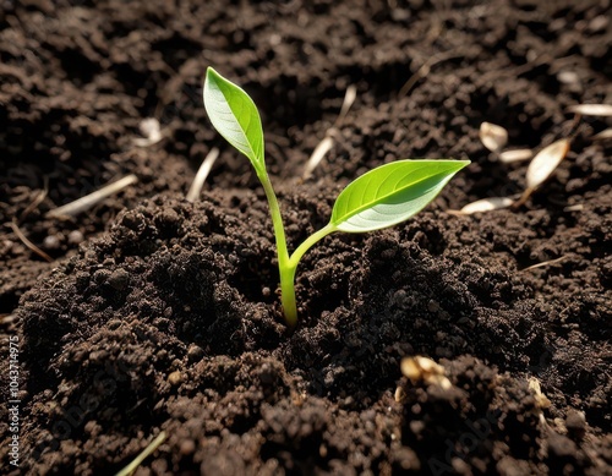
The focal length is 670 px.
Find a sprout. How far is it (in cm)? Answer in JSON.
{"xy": [355, 200], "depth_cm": 16.5}
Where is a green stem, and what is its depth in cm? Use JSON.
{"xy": [284, 253], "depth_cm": 16.7}
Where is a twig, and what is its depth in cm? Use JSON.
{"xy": [92, 198], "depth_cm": 21.6}
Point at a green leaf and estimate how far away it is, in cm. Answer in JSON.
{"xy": [391, 193], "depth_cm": 16.3}
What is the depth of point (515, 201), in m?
0.208
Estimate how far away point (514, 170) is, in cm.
21.6
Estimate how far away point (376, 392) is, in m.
0.161
